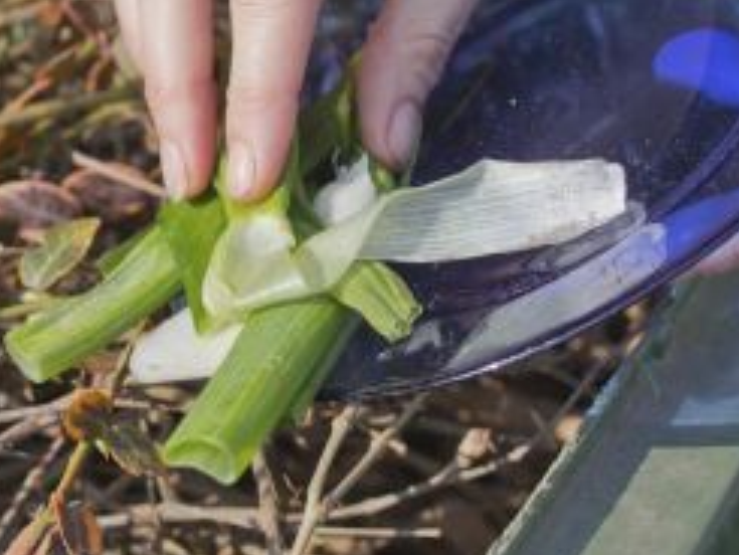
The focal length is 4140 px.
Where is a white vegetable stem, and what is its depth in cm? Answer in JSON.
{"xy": [411, 227], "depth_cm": 91.2}
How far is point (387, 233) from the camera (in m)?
0.912
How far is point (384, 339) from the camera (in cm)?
91.3
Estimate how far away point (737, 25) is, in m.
0.968
